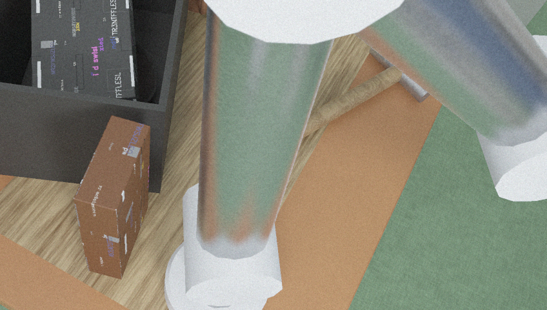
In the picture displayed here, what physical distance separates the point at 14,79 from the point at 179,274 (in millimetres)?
321

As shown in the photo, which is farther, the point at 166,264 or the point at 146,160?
the point at 166,264

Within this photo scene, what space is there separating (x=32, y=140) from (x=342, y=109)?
1.303ft

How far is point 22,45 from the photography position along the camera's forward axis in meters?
0.718

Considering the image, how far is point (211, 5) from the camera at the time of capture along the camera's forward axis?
21.4 centimetres

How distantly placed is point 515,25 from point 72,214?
0.519 metres

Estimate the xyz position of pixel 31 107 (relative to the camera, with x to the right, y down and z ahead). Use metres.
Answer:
(-0.232, -0.046, 0.553)

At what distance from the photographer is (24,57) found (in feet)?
2.402

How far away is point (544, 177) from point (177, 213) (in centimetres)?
41.5

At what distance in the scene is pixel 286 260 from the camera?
0.682 metres

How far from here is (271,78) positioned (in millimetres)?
278

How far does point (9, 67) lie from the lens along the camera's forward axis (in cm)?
67.7

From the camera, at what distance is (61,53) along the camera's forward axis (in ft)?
1.949

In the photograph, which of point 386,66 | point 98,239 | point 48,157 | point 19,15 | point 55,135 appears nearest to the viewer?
point 98,239

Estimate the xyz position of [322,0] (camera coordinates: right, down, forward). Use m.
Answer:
(0.019, -0.059, 0.218)

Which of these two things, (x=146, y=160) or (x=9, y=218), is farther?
(x=9, y=218)

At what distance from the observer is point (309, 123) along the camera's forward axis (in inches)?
30.00

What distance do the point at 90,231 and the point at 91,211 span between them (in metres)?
0.045

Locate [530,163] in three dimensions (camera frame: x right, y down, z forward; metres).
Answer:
(0.176, 0.006, 0.393)

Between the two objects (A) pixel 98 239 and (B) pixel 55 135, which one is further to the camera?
(B) pixel 55 135

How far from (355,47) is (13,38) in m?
0.481

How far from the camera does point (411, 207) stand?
6.069 feet

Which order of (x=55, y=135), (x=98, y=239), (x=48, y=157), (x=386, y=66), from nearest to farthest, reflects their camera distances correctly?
1. (x=98, y=239)
2. (x=55, y=135)
3. (x=48, y=157)
4. (x=386, y=66)
